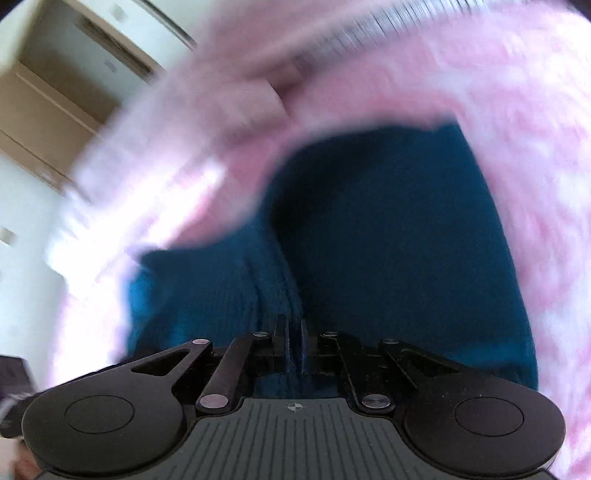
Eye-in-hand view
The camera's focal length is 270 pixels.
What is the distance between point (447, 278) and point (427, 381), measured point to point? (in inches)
Roughly 4.1 in in a straight line.
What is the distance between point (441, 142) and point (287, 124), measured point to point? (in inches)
Roughly 8.6 in in a straight line.
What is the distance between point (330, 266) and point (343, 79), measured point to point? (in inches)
Roughly 11.5 in in a straight line.
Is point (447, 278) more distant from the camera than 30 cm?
no
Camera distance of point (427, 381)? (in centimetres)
Depth: 6.1 cm.
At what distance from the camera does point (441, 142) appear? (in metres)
Depth: 0.181 m.
